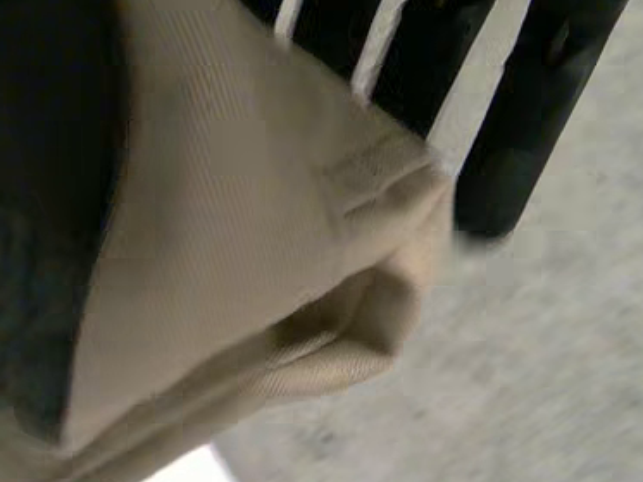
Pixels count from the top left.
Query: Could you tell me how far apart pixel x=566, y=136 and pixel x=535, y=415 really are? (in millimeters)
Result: approx. 201 mm
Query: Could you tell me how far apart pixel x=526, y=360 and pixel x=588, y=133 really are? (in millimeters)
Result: approx. 170 mm
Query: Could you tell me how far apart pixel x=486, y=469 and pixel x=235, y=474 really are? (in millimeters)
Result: approx. 181 mm
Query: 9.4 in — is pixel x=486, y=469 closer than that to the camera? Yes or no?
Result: no
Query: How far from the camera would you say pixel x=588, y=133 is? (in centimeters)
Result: approx. 50.9 cm
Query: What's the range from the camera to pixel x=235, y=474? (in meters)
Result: approx. 0.503 m
